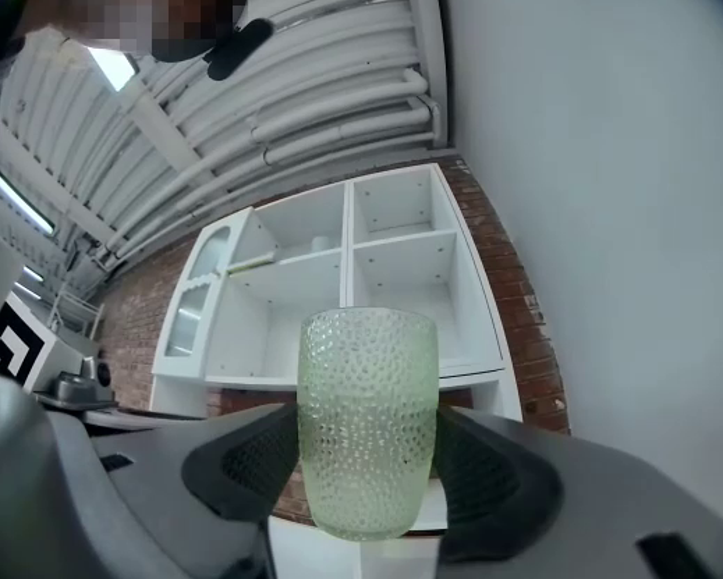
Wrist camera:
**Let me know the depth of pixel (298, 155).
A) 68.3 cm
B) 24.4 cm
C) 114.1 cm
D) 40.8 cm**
C

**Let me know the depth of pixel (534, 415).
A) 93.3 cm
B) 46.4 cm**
B

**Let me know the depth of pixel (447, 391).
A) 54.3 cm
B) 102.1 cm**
A

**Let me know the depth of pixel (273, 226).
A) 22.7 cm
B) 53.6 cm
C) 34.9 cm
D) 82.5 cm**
D

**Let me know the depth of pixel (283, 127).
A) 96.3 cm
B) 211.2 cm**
A

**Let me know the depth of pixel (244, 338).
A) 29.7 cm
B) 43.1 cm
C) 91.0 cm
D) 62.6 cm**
D

